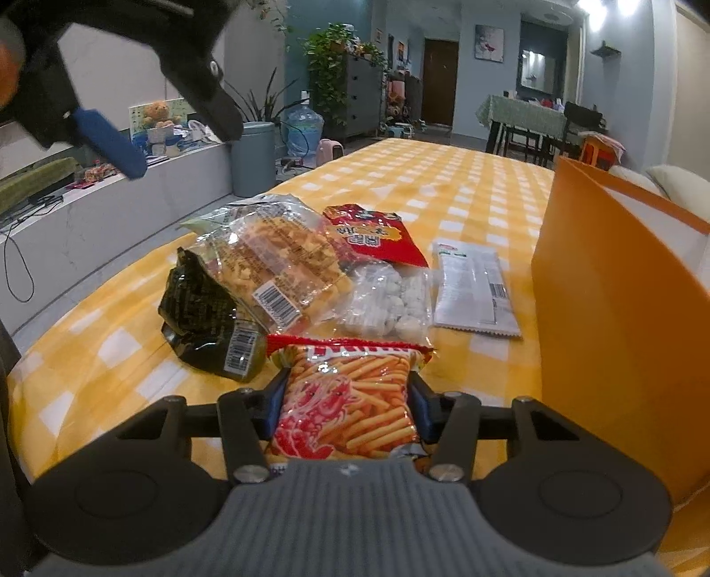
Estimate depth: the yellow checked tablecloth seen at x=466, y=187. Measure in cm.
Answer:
52.0
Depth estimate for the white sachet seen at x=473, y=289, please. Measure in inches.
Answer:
9.5
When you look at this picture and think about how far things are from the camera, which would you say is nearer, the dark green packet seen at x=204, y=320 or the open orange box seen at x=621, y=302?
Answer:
open orange box
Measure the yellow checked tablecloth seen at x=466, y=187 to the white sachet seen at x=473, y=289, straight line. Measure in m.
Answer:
0.348
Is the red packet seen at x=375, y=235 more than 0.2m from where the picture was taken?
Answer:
Yes
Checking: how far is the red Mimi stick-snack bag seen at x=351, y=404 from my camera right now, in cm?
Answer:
10.5
